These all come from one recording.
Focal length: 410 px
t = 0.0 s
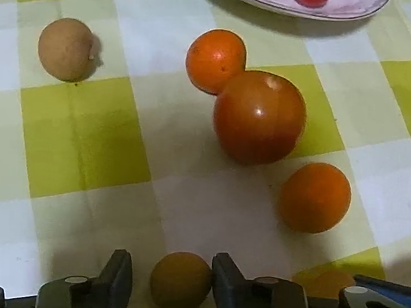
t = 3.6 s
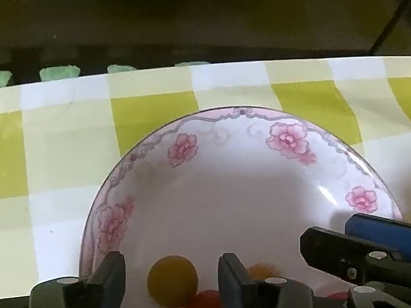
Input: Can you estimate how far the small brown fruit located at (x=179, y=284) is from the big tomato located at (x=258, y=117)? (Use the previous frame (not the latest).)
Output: 7.7 cm
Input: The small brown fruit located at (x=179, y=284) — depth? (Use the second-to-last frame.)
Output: 15.4 cm
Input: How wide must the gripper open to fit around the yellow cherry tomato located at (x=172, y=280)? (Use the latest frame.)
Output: 2.6 cm
